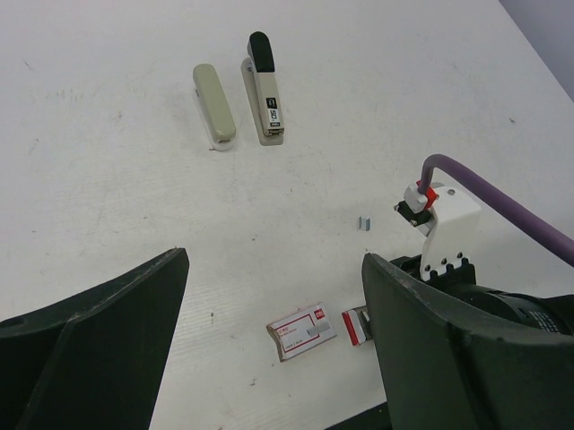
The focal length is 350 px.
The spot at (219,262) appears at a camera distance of 40 cm.
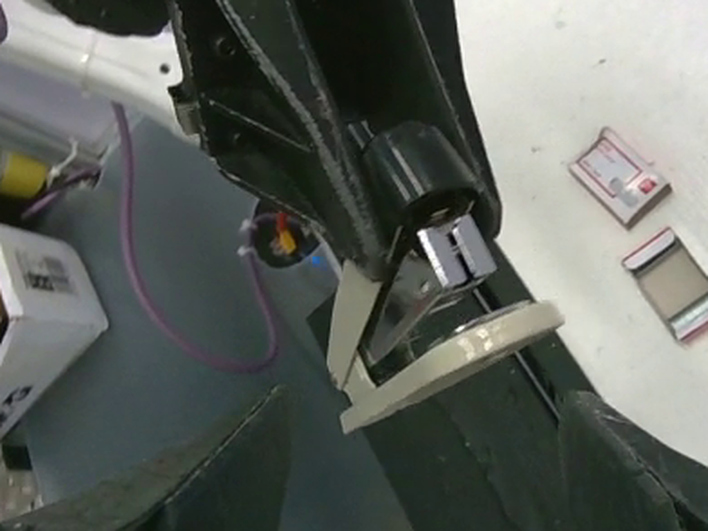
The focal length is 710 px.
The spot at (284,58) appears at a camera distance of 18 cm.
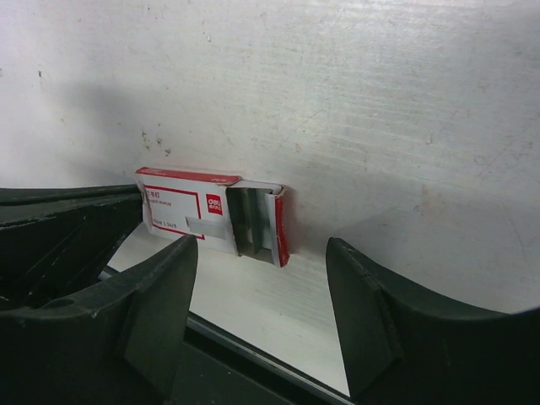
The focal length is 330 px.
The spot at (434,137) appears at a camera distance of 11 cm.
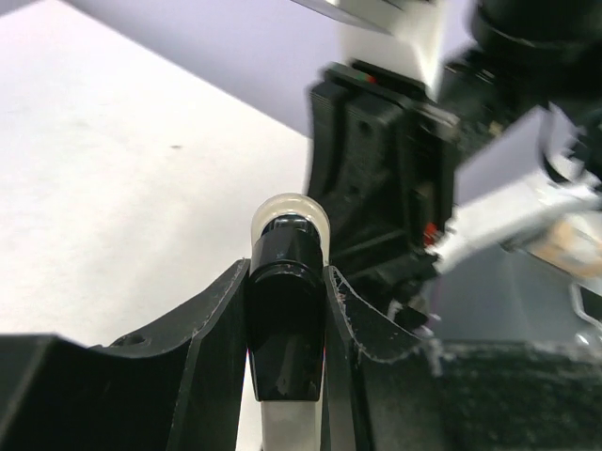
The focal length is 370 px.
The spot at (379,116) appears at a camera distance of 15 cm.
